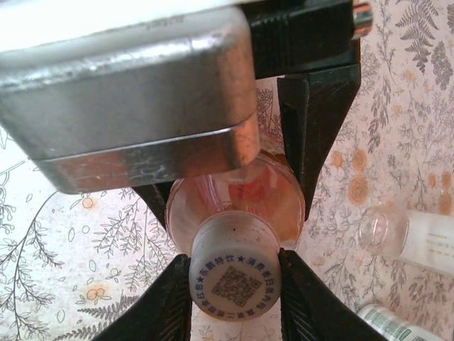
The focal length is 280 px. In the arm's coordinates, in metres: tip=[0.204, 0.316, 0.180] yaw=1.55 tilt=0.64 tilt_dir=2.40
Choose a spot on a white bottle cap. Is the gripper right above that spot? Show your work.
White bottle cap: pixel (235, 268)
Going straight down, the gripper lands at: (233, 265)
Gap right in the picture ≈ -0.005 m
Gap up in the picture ≈ 0.004 m
Picture right, in the arm's axes = (cos(yaw), sin(yaw)) = (cos(1.55), sin(1.55)) = (0.021, 1.000)
Picture up, in the arm's axes = (-sin(yaw), cos(yaw)) = (-1.000, 0.021)
Move = gap right · picture right + gap up · picture up = -0.005 · (0.021, 1.000) + 0.004 · (-1.000, 0.021) = (-0.004, -0.005) m
New position = tip + move = (0.204, 0.316) + (-0.004, -0.005) = (0.200, 0.311) m
Distance to move = √((-0.004)² + (-0.005)²) = 0.006 m
Lined up (within 0.02 m)? 0.006 < 0.02, so yes
